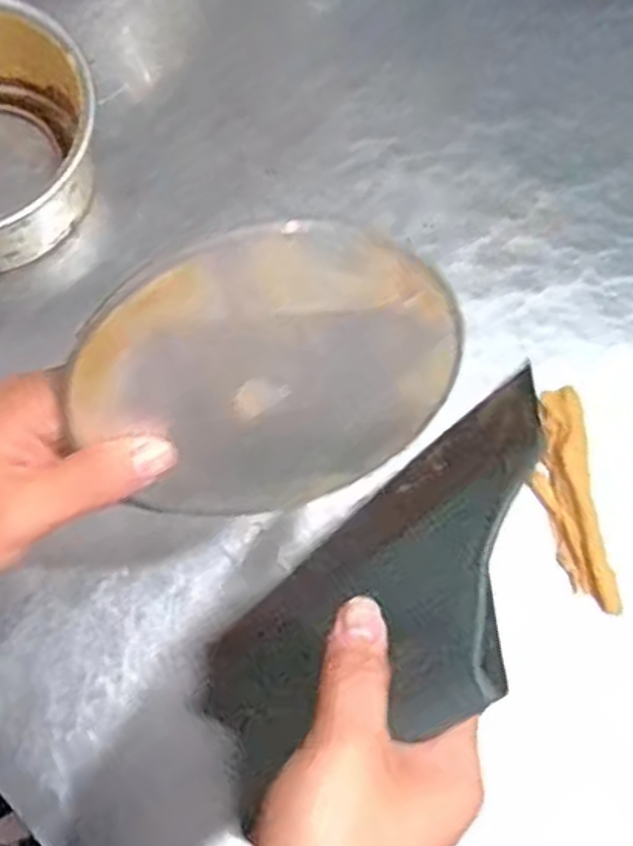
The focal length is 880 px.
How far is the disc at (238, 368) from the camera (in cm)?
29.7
